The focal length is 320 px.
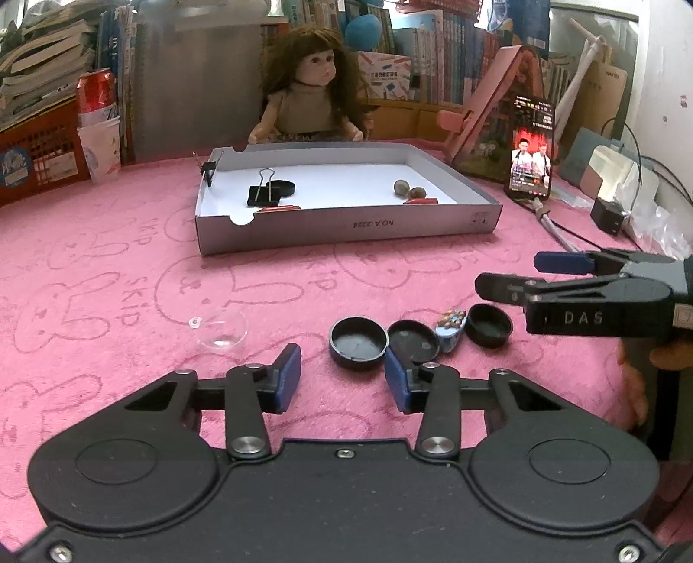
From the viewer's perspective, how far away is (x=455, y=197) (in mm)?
383

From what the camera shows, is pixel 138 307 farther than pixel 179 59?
No

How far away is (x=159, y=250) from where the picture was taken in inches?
9.77

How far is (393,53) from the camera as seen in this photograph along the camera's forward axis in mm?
566

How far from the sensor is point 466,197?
36.6cm

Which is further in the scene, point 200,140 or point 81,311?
point 200,140

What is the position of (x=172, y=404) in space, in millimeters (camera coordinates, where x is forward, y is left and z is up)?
(72, 46, -35)

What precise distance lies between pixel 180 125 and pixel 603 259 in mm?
599

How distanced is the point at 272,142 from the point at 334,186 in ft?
0.520

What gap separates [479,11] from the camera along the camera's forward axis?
1.714 ft

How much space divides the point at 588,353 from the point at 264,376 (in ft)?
0.759

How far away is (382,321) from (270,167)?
31.1 cm

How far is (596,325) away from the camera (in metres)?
0.105

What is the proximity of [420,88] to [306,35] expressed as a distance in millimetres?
297

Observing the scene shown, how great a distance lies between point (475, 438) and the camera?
139 millimetres

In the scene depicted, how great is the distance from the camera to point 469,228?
31.3 centimetres

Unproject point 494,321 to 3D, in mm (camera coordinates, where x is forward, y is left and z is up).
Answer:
(208, -104, -34)

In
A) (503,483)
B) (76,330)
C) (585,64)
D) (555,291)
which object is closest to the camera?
(503,483)

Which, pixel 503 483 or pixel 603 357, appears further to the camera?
pixel 603 357

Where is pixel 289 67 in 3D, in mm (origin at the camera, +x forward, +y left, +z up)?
(407, 84, 307)

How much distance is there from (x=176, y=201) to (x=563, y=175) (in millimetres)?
782

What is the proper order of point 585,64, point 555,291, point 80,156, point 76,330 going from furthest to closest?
point 585,64, point 80,156, point 76,330, point 555,291

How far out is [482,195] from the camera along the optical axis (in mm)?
339
